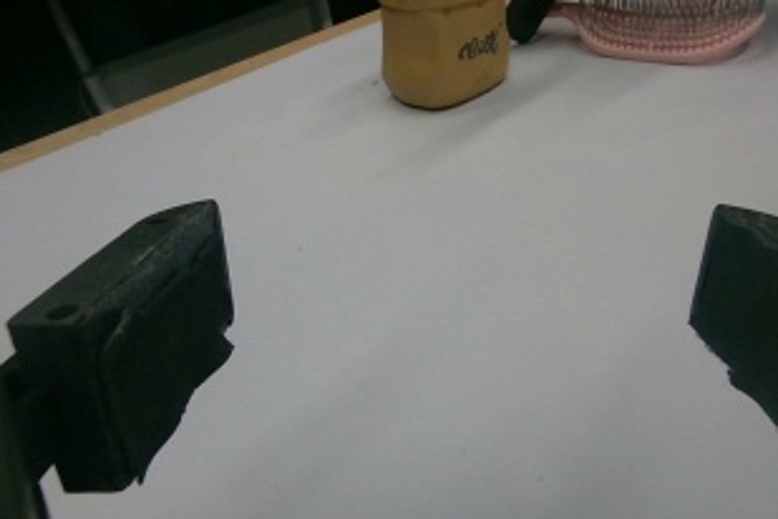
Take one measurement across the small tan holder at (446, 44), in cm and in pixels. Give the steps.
Actual size ~ 7.4 cm
Edges: (383, 33), (504, 25)
Size in the image = sqrt((504 - 383)**2 + (33 - 25)**2) = 121 px
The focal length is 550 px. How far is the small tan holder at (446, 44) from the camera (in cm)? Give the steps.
Distance from the camera = focal length * actual size / size in the image = 550 * 7.4 / 121 = 33.6 cm
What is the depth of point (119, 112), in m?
0.433
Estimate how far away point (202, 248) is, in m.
0.087
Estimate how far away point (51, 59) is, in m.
1.389
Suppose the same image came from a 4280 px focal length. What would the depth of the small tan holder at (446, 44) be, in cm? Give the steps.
Distance from the camera = focal length * actual size / size in the image = 4280 * 7.4 / 121 = 261.8 cm
